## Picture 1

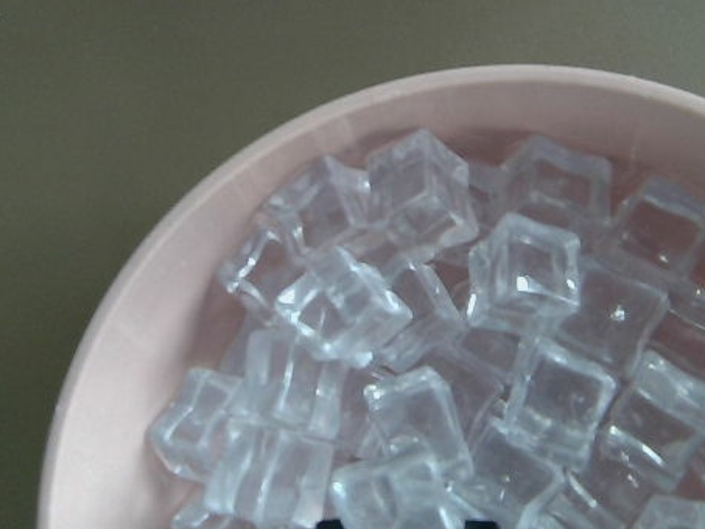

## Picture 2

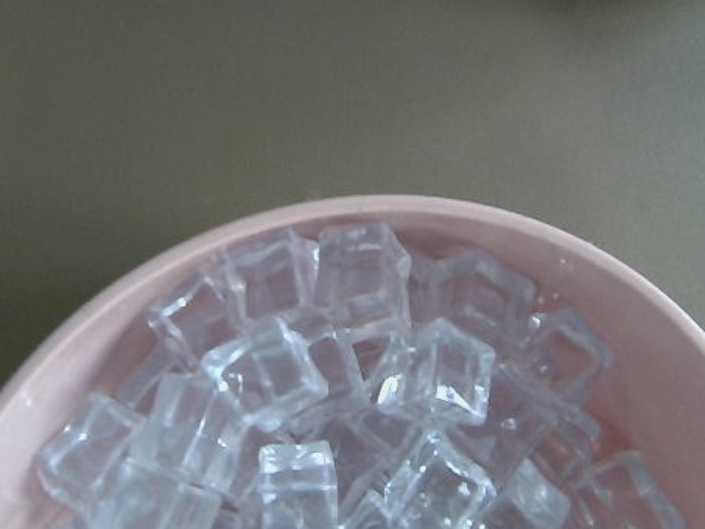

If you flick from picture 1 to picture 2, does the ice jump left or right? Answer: left
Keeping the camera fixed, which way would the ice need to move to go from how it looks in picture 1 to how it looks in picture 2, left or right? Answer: left
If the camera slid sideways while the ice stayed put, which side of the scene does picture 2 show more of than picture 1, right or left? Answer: right
